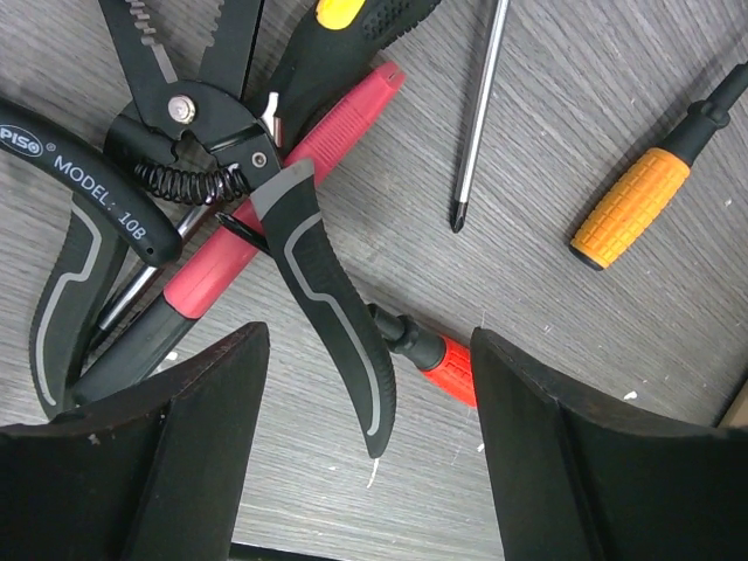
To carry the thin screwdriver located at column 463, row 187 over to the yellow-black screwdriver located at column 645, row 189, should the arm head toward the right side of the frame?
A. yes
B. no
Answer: A.
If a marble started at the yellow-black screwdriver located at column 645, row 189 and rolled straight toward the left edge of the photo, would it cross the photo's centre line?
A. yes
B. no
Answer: A.
